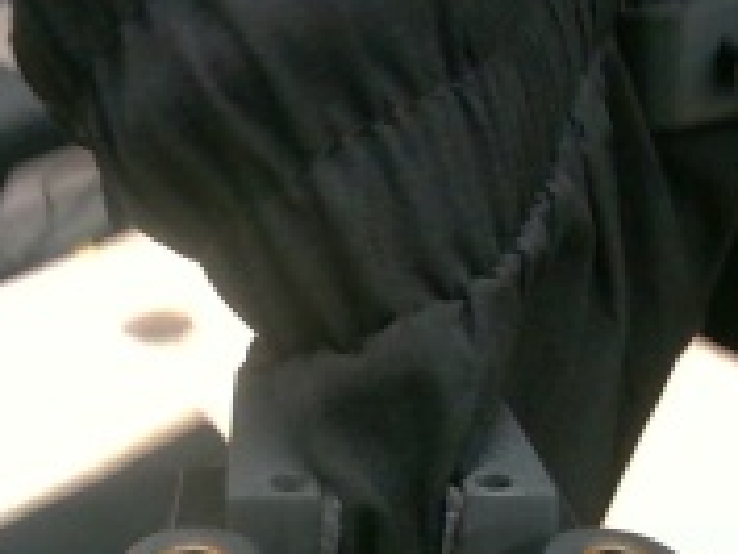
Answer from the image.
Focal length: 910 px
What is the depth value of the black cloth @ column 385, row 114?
9.7 centimeters
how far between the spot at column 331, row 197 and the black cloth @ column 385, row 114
1.1 centimeters
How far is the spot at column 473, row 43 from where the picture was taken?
10.4 centimeters
